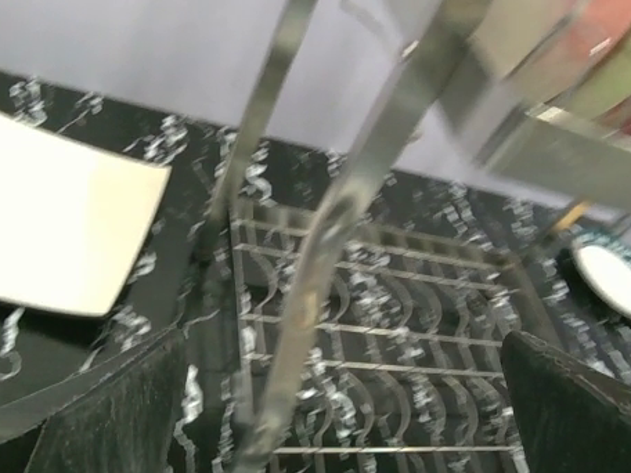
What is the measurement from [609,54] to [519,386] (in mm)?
139

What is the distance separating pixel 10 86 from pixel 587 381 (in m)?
0.698

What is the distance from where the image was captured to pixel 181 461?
1.387 ft

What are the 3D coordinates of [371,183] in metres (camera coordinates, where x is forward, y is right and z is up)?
(0.257, 0.027, 0.025)

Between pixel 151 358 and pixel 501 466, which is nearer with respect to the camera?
pixel 151 358

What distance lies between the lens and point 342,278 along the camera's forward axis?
0.634 m

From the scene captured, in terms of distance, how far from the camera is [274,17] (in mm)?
647

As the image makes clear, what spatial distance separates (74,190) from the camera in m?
0.545

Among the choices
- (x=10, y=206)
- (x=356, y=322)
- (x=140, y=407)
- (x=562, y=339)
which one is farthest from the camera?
(x=562, y=339)

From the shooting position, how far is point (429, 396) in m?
0.561

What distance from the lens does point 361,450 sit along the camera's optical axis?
1.599 ft

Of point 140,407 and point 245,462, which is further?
point 245,462

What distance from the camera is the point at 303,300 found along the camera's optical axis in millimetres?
287

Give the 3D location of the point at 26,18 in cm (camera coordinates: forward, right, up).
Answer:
(61.5, -31.0, 23.4)

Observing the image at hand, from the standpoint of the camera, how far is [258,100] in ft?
1.443

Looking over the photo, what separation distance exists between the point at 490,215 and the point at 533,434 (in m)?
0.788

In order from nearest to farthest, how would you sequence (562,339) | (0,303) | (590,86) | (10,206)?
(590,86) → (0,303) → (10,206) → (562,339)

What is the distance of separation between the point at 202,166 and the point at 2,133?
8.21 inches

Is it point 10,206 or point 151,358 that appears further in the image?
point 10,206

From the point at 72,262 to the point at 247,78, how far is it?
0.335 metres

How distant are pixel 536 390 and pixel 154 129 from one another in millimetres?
642

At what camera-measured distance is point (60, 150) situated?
1.883 feet

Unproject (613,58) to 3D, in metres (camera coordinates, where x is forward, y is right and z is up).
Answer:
(0.199, 0.113, 0.068)
